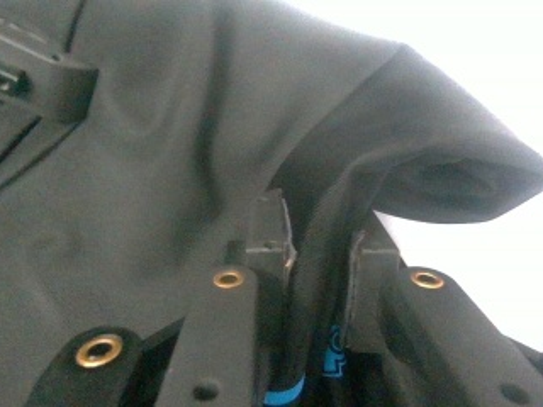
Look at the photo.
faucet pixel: Can't see any faucet
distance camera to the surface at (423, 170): 4 inches
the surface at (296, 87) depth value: 5 inches
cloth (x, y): (148, 185)
